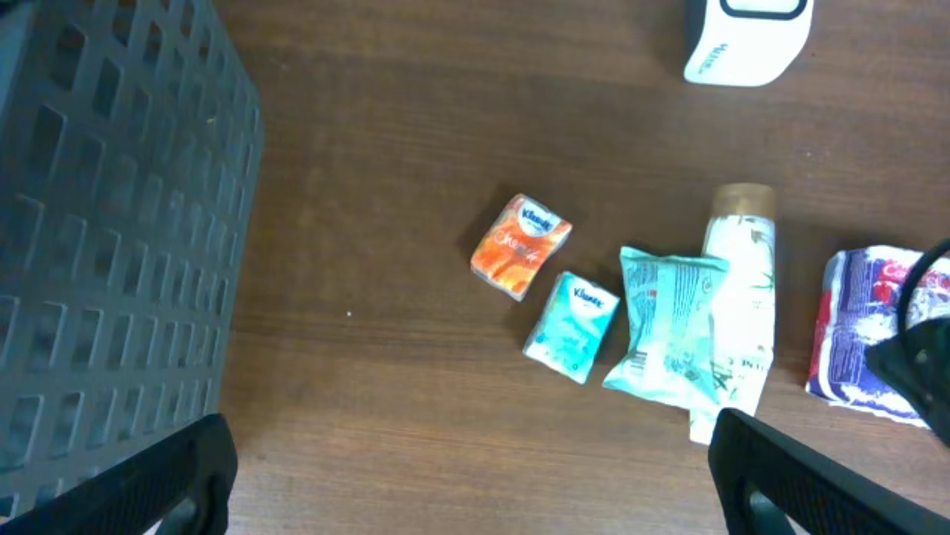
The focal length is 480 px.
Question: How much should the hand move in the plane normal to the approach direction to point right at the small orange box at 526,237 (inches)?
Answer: 1.6 in to the right, 3.1 in down

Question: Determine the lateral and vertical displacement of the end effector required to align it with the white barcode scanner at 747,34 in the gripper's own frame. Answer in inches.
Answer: 9.0 in to the right, 2.8 in up

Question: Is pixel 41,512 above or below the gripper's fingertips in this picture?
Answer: Below

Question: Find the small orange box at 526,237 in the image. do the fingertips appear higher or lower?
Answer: Lower

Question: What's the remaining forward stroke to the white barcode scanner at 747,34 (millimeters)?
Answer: Approximately 378 mm

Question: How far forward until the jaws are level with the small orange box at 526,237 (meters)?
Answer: Approximately 0.296 m

